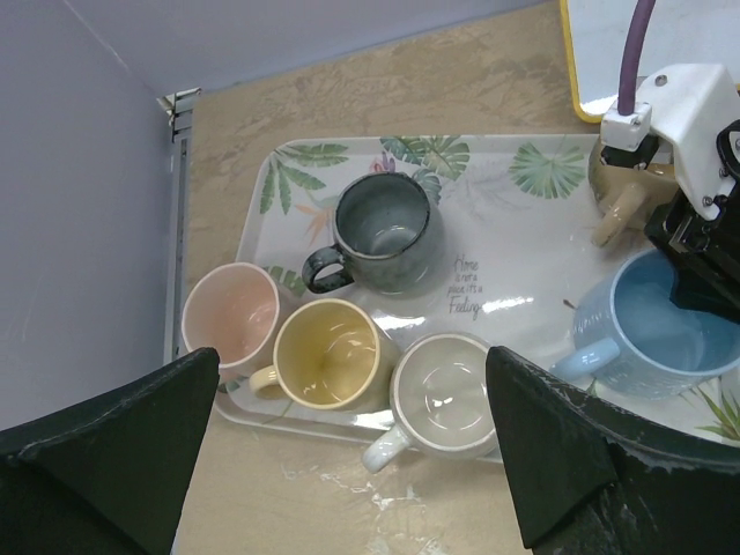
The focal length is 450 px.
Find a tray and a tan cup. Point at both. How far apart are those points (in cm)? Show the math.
Tray: at (515, 199), depth ≈ 43.8 cm
Tan cup: at (335, 359), depth ≈ 40.9 cm
Difference in the image plane ≈ 22.8 cm
Depth difference = 43.8 − 40.9 = 2.9 cm
Total distance = √(difference in the image plane² + depth difference²) = √(22.8² + 2.9²) = 23.0 cm
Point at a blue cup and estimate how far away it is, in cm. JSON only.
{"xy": [641, 335], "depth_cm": 36.4}
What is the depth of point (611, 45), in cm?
41.0
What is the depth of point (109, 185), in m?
0.48
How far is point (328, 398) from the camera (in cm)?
37.4
